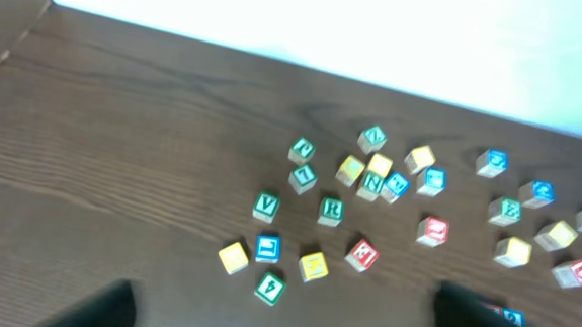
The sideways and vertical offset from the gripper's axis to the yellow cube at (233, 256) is 6.4 centimetres left and 20.5 centimetres down.
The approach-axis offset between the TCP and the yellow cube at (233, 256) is 27.4 centimetres.
